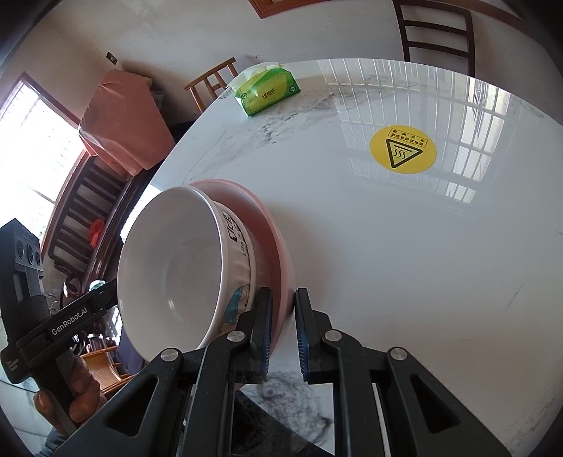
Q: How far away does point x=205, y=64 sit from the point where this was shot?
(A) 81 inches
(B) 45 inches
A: B
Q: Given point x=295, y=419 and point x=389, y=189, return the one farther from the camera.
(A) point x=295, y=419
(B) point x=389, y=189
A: B
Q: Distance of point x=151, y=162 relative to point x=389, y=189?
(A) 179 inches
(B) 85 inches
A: B
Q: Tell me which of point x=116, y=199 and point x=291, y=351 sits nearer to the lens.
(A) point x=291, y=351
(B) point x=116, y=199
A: A
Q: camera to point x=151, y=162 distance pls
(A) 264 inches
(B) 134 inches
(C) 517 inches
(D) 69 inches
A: D
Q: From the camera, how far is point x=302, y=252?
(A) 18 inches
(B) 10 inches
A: B
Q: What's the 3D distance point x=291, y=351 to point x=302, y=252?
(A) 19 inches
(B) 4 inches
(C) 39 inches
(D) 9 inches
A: B
